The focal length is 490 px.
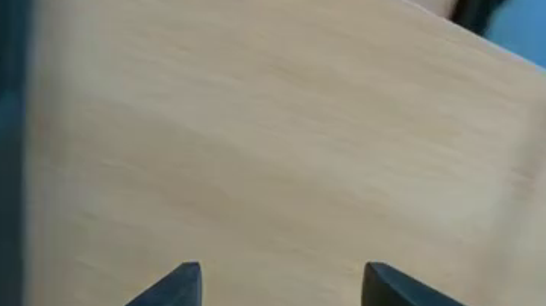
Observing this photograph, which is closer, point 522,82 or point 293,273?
point 293,273

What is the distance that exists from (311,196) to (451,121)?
0.060 m

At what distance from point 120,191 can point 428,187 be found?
0.356ft

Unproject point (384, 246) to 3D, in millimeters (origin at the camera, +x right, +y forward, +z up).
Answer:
(39, 177, -33)

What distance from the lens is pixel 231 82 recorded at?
0.528ft

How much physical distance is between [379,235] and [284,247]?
0.036 m

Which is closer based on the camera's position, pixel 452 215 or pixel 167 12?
pixel 167 12

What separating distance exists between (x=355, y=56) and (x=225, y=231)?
7.4cm

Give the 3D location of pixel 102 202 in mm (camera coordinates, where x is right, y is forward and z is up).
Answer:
(-54, 151, -16)

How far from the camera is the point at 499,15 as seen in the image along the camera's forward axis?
362 mm

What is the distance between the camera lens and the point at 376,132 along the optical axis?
176 mm

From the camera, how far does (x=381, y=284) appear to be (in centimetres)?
9.0

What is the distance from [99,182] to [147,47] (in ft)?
0.148

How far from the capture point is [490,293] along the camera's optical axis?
190mm

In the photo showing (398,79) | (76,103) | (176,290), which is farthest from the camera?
(398,79)

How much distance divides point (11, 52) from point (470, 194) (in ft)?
0.535

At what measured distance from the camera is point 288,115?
167 millimetres

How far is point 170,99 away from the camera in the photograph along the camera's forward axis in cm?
15.6

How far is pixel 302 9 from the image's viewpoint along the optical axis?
0.551ft

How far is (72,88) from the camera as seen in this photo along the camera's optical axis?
148mm

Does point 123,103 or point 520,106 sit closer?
point 123,103

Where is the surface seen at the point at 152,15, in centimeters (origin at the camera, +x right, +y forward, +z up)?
(-3.8, 15.4, 4.3)

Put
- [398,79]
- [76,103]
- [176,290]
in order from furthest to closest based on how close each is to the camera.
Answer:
[398,79] > [76,103] > [176,290]
